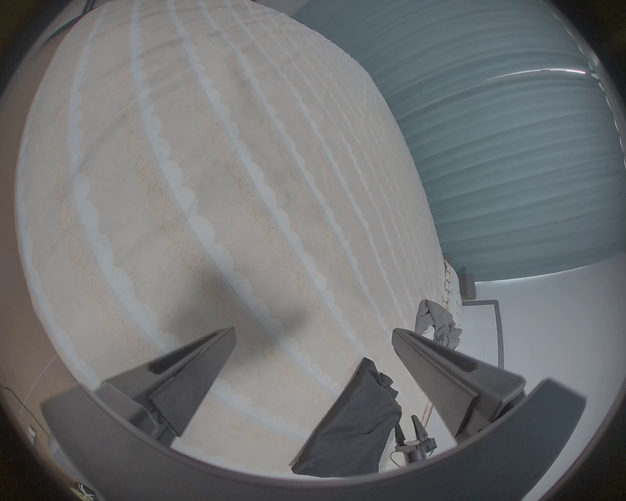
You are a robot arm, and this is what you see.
Q: Between the spot at pixel [169, 202] and the spot at pixel [379, 289], what's the distance, in meters? Tell me briefly.
A: That's roughly 0.336 m.
Q: Which is farther out, the spot at pixel [393, 108] or the spot at pixel [169, 202]? Tell me briefly.
A: The spot at pixel [393, 108], I'd say.
Q: Please compare the spot at pixel [379, 289] and the spot at pixel [249, 277] and say which is nearer to the camera. Tell me briefly.
A: The spot at pixel [249, 277] is nearer.
Q: What's the distance from my viewpoint to the spot at pixel [357, 207], in meters? Tell me briefly.
A: It's 0.292 m away.
Q: the camera and the spot at pixel [164, 174] less than 0.3 m apart? (Y/N)
A: Y
Q: Determine whether the spot at pixel [425, 177] is positioned at a distance of less than 2.7 m from the camera. (Y/N)
A: Y
